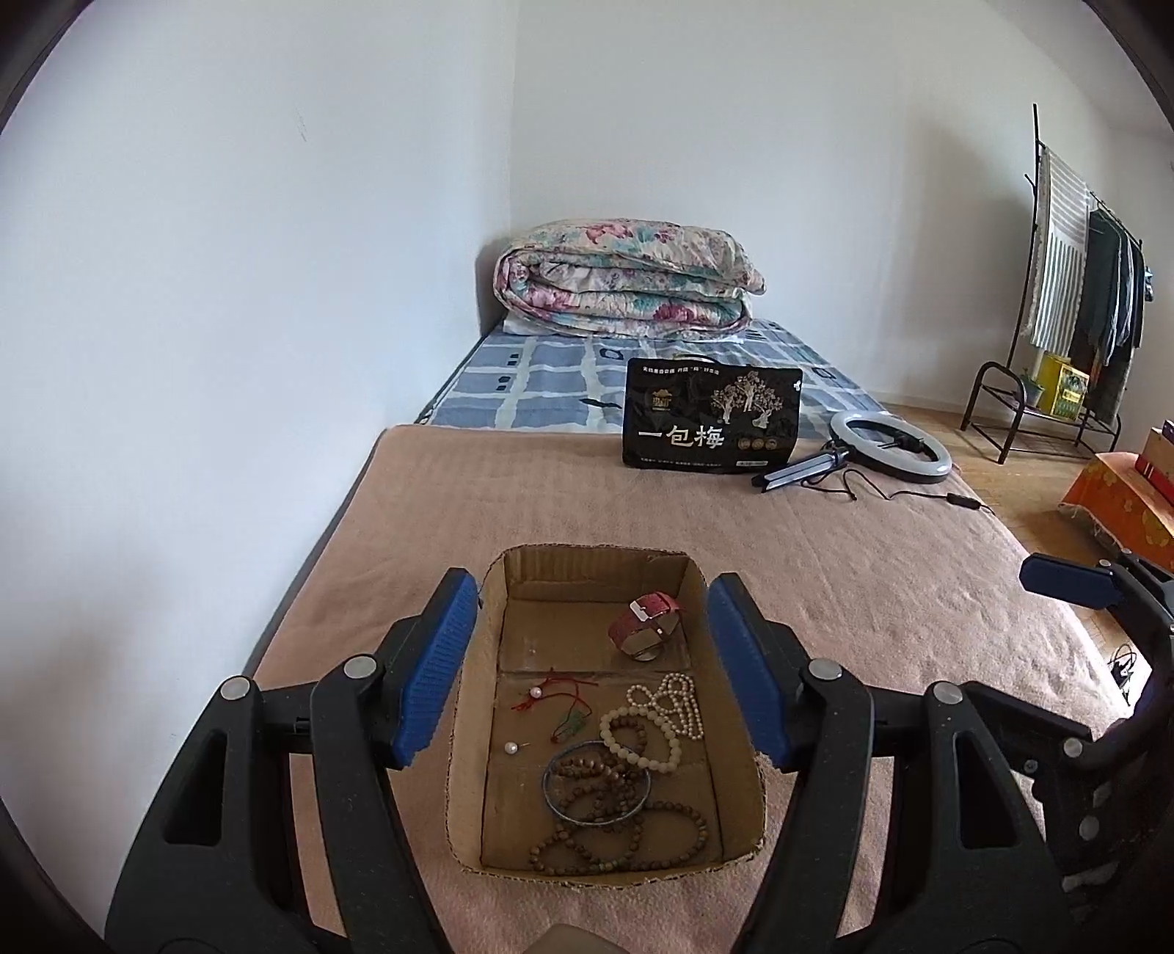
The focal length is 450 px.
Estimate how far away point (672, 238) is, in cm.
107.5
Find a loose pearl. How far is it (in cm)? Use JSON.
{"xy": [512, 747], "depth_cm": 26.3}
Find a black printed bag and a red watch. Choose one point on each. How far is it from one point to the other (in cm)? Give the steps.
Black printed bag: at (712, 419), depth ≈ 56.7 cm
Red watch: at (646, 624), depth ≈ 31.3 cm
Offset across the image ≈ 20.9 cm
Depth offset = 56.7 - 31.3 = 25.4 cm
Distance = sqrt(offset across the image^2 + depth offset^2) = sqrt(20.9^2 + 25.4^2) = 32.9 cm
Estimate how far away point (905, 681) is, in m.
0.300
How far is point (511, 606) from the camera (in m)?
0.378
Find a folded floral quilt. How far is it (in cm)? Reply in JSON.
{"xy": [624, 279], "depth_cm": 113.7}
